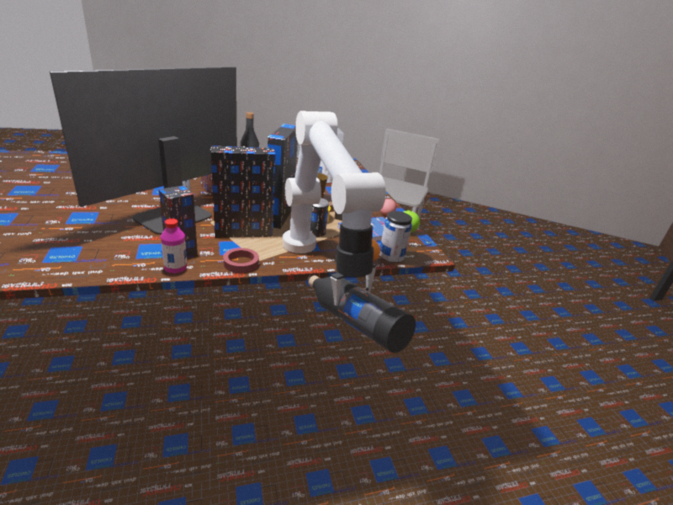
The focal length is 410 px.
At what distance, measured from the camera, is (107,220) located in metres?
1.37

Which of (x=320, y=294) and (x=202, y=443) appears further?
(x=202, y=443)

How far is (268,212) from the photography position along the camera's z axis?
134.3cm

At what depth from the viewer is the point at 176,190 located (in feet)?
3.82

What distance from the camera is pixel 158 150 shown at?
129.1 cm

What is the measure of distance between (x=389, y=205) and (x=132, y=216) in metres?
0.92

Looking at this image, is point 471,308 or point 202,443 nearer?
point 202,443

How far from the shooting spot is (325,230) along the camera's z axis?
4.701ft

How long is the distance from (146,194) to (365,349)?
1370 mm

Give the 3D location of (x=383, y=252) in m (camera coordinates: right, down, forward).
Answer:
(0.151, 0.001, 1.334)

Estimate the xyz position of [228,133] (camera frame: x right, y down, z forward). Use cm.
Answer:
(-38.8, -42.7, 148.4)

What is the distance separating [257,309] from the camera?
249.5cm

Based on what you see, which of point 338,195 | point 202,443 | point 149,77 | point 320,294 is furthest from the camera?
point 202,443

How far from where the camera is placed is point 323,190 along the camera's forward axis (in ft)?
5.39

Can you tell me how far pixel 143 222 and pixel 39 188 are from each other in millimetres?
502

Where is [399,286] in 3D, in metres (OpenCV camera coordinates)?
(0.436, 0.237, 2.876)

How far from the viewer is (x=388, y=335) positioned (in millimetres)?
832

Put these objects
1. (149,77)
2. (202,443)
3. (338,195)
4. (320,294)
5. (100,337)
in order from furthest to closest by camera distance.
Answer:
(100,337) > (202,443) > (149,77) > (320,294) > (338,195)

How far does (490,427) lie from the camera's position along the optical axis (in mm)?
1939

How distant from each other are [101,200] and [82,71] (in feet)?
1.14

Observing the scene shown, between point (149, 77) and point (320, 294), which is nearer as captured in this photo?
point (320, 294)

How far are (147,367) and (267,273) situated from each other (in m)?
1.20

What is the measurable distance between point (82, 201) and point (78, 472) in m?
1.08
